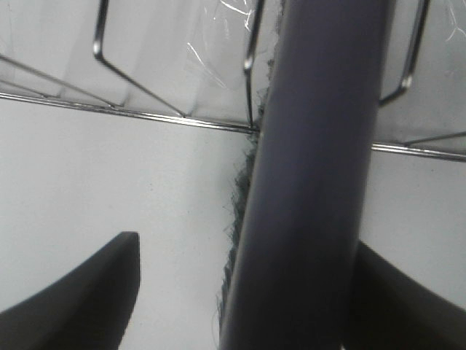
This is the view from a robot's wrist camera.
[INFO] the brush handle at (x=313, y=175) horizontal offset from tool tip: 0.8 inches to the right.
